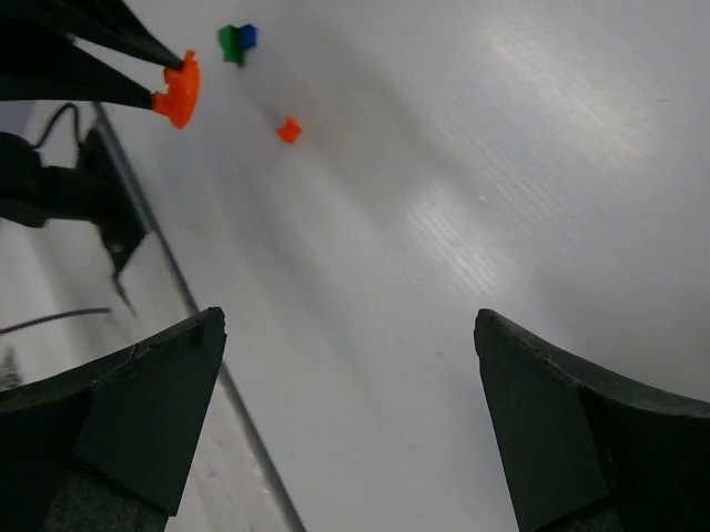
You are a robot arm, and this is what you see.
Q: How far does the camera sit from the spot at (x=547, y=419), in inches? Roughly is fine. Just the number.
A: 4
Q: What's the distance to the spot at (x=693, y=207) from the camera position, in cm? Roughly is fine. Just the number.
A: 20
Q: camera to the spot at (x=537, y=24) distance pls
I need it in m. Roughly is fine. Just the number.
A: 0.24
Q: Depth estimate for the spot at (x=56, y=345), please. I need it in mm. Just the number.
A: 641
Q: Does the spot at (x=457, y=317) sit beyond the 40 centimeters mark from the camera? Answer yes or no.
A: No
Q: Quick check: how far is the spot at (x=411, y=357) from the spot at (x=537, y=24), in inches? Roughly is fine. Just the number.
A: 8
